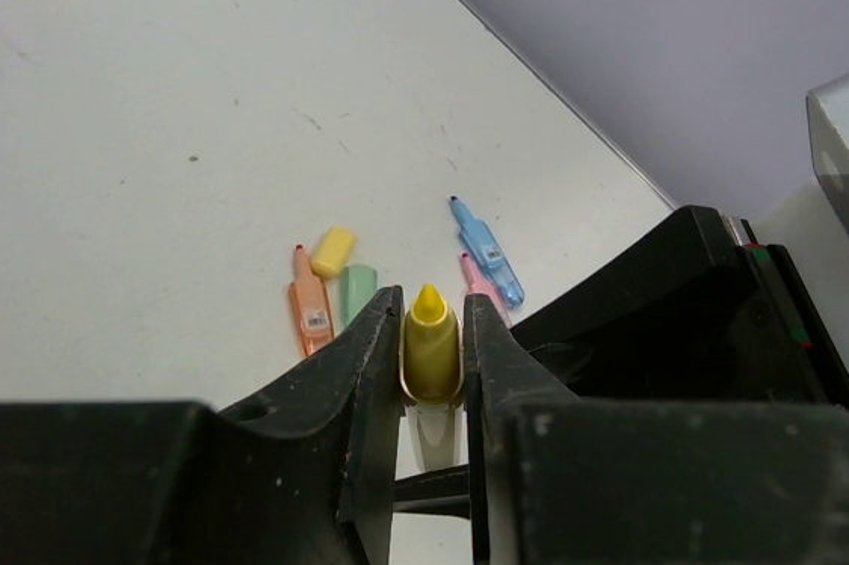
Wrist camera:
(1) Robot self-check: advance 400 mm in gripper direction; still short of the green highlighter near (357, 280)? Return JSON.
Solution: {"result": false}
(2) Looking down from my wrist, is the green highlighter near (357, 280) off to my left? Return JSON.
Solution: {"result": true}
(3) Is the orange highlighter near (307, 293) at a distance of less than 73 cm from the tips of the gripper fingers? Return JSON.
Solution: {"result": true}
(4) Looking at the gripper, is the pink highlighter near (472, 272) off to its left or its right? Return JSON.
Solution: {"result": "right"}
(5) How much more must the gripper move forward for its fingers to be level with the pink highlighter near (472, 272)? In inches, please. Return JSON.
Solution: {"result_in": 8.5}
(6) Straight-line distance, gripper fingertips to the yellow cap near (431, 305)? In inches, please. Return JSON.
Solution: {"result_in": 1.1}
